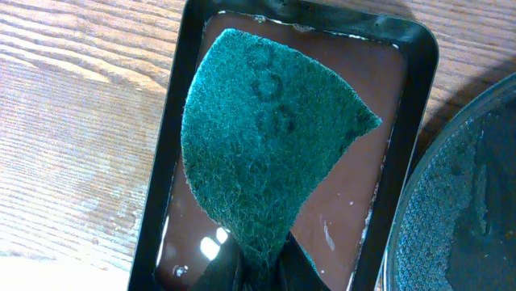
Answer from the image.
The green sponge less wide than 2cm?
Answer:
nope
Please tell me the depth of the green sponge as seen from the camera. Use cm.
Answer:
approx. 7.5cm
